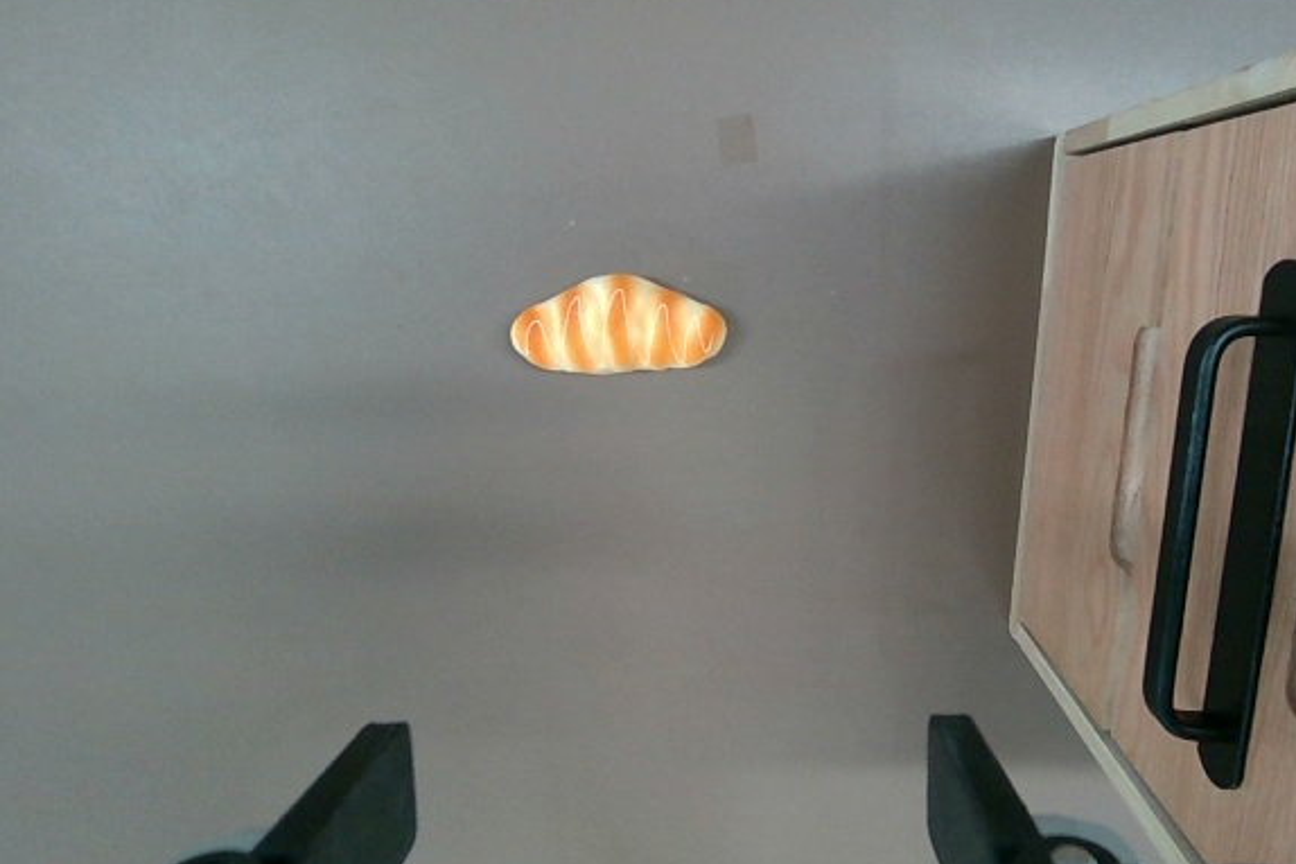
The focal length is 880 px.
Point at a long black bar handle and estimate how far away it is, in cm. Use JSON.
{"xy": [1231, 526], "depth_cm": 34.3}
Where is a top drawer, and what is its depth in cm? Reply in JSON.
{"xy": [1175, 470], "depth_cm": 33.6}
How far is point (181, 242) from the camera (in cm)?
57.5
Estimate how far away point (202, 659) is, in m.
0.630
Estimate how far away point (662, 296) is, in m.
0.552
